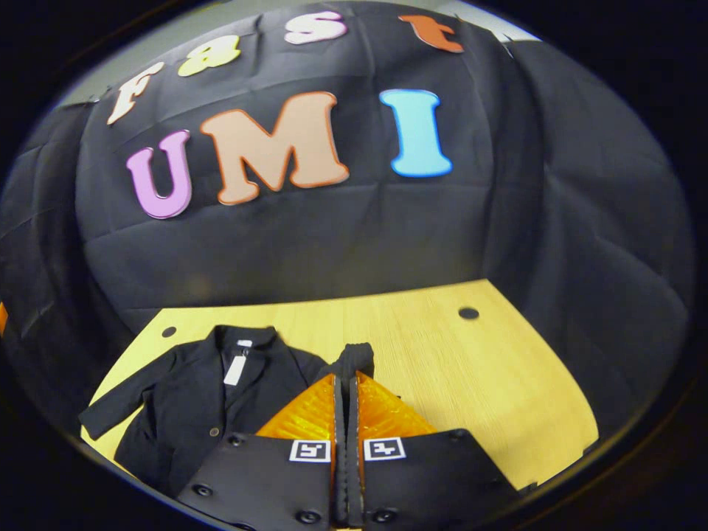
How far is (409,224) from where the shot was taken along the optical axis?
0.66m

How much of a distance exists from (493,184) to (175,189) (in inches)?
37.07

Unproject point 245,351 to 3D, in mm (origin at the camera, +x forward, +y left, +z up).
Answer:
(483, 246, -218)

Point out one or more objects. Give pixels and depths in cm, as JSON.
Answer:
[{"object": "table", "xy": [483, 383], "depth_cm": 35.3}]

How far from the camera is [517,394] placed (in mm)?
306

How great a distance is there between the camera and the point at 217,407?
0.32m

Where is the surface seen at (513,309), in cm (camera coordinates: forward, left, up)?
(55.4, -44.1, -12.1)

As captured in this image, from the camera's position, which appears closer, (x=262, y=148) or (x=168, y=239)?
(x=262, y=148)

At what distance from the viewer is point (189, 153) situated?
0.51 metres

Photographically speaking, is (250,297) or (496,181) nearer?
(496,181)

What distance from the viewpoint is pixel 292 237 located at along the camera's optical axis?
66.7cm

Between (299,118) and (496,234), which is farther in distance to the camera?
(496,234)

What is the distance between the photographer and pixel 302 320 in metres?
0.61

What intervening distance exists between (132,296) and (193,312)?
38.6cm

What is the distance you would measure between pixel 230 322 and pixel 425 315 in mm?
540

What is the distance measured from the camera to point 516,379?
340 millimetres

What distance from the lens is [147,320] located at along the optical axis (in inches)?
29.49

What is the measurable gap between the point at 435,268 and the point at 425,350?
33.0cm
